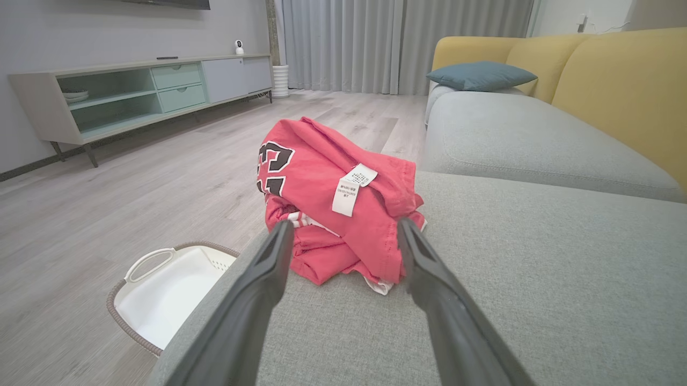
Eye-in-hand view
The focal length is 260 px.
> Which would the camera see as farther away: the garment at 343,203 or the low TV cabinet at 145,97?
the low TV cabinet
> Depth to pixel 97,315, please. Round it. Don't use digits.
two feet
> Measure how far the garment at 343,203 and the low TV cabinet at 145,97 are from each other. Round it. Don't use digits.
seven feet
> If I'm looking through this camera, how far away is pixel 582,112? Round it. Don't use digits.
four feet
